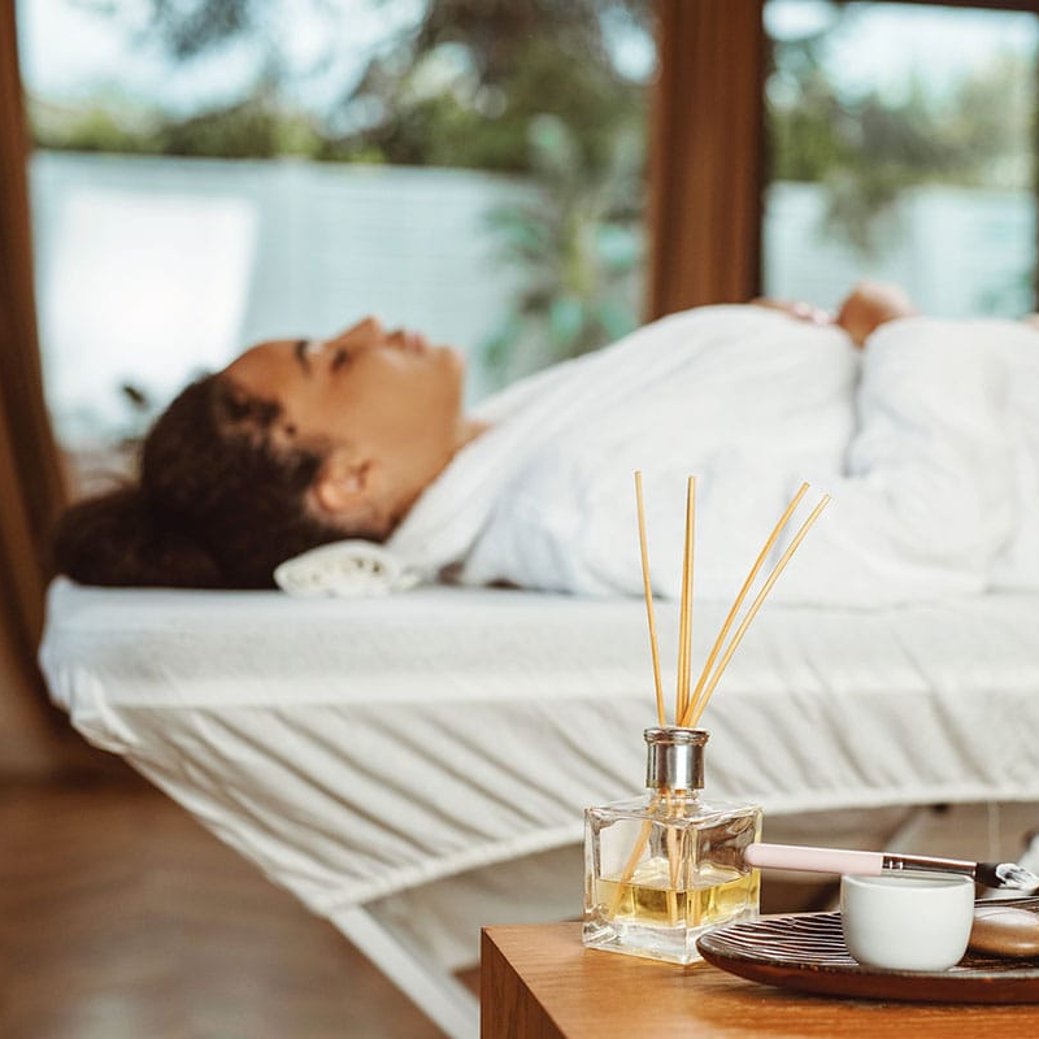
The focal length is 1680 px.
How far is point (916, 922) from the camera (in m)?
0.91
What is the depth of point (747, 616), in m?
1.05
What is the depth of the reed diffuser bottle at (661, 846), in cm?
100.6
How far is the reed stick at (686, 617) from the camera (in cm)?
104.3
